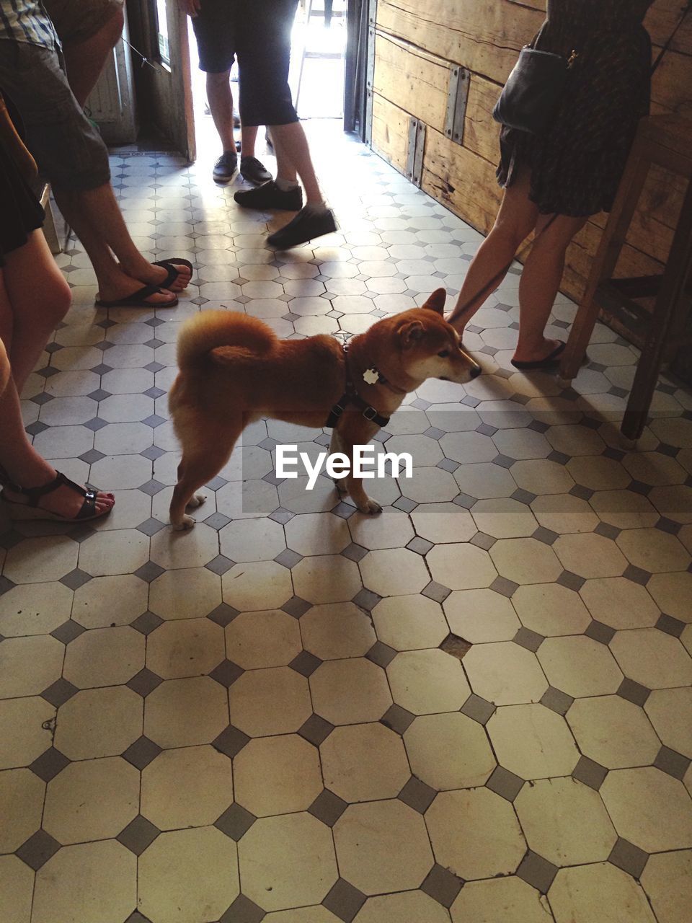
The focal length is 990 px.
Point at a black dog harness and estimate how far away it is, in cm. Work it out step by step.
Pixel: (355, 399)
Edge pixels: (344, 343), (366, 419)
Span in pixels = √((366 − 344)² + (419 − 343)²) = 79 px
True span ≈ 16.5 cm
Depth = focal length × true span ÷ span in pixels = 990 × 16.5 ÷ 79 = 206.8 cm
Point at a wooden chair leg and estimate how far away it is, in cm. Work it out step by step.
Pixel: (605, 261)
Edge pixels: (566, 379), (636, 143)
Span in pixels = √((636 − 566)² + (379 − 143)²) = 246 px
True span ≈ 61.5 cm
Depth = focal length × true span ÷ span in pixels = 990 × 61.5 ÷ 246 = 247.5 cm
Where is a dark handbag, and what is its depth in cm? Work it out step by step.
Pixel: (533, 91)
Edge pixels: (511, 127), (554, 55)
Span in pixels = √((554 − 511)² + (127 − 55)²) = 84 px
True span ≈ 20.0 cm
Depth = focal length × true span ÷ span in pixels = 990 × 20.0 ÷ 84 = 235.7 cm
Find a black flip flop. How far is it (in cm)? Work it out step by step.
Pixel: (138, 299)
Edge pixels: (95, 303), (176, 297)
Span in pixels = √((176 − 95)² + (303 − 297)²) = 81 px
True span ≈ 24.1 cm
Depth = focal length × true span ÷ span in pixels = 990 × 24.1 ÷ 81 = 294.6 cm
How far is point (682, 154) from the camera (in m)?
2.178
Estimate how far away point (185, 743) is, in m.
1.814
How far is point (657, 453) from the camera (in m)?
2.448
